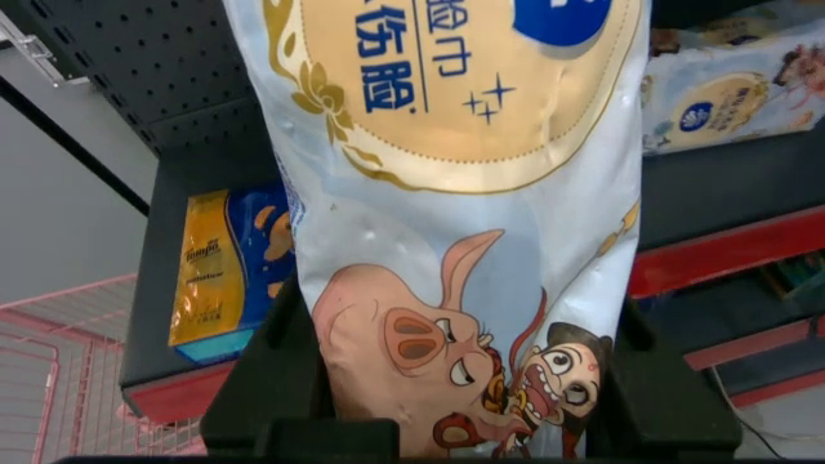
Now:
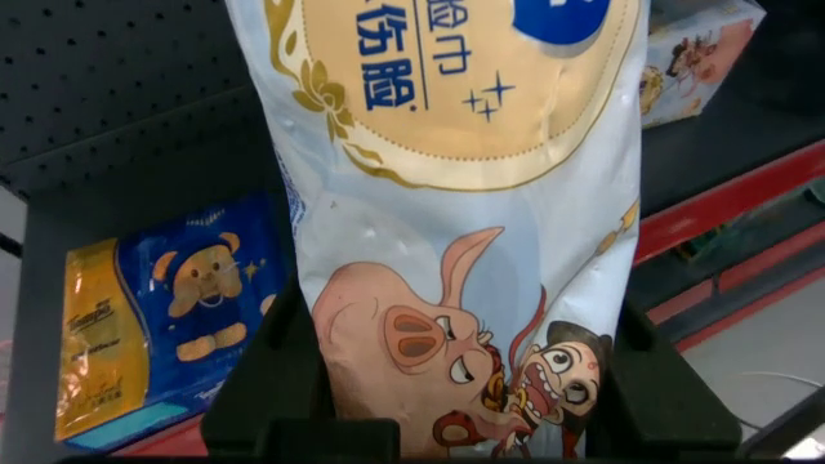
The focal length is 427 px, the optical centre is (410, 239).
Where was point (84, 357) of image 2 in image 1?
[195, 283]
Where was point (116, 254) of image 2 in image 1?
[226, 203]
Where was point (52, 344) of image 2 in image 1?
[167, 274]
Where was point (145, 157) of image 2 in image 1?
[254, 128]
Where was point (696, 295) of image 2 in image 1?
[788, 335]
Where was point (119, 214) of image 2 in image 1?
[229, 174]
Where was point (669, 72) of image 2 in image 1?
[777, 81]
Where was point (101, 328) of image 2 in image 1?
[210, 261]
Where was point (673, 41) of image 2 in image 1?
[785, 48]
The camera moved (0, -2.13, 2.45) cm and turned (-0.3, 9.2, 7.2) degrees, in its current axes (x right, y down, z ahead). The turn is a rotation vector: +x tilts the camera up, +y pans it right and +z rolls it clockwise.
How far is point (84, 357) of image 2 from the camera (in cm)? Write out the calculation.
Same point in image 1: (195, 283)
Lens distortion: small
Without the rotation = (195, 283) rotated by (0.3, -9.2, -7.2) degrees = (109, 319)
Disparity in y = 319 − 357 = -38 px
Pixels from centre = 319 − 239 = 80 px
Depth = (focal length × move down − pixels from centre × move ahead) / disparity = (427 × (-2.13) − 80 × 2.45) / (-38) = (-909.51 − 196) / (-38) = -1105.51 / (-38) = 29.1 cm
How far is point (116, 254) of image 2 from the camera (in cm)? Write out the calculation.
Same point in image 1: (226, 203)
Lens distortion: small
Without the rotation = (226, 203) rotated by (0.3, -9.2, -7.2) degrees = (134, 227)
Disparity in y = 227 − 254 = -27 px
Pixels from centre = 227 − 239 = -12 px
Depth = (focal length × move down − pixels from centre × move ahead) / disparity = (427 × (-2.13) − (-12) × 2.45) / (-27) = (-909.51 − (-29.4)) / (-27) = -880.11 / (-27) = 32.6 cm
